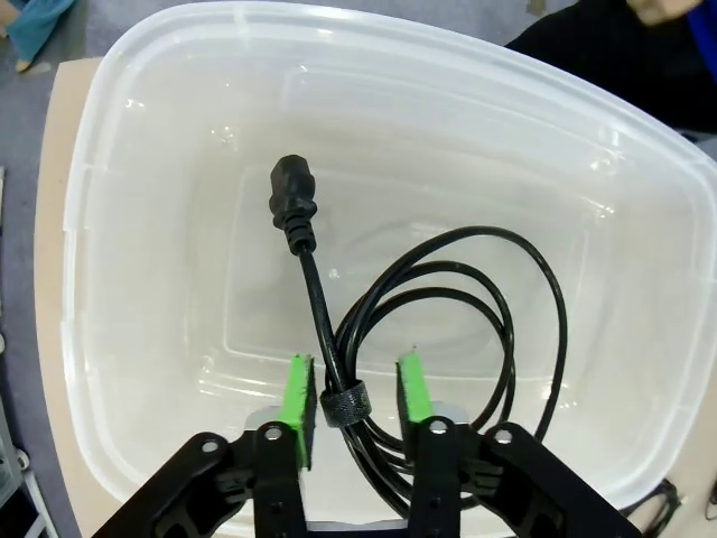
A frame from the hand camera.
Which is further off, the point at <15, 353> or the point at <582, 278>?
point at <15, 353>
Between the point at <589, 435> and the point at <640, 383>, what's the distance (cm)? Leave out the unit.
5.2
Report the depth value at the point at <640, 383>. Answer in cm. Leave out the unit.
21.8
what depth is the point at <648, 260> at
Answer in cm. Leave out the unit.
22.5
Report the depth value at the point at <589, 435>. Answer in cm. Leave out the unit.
24.0
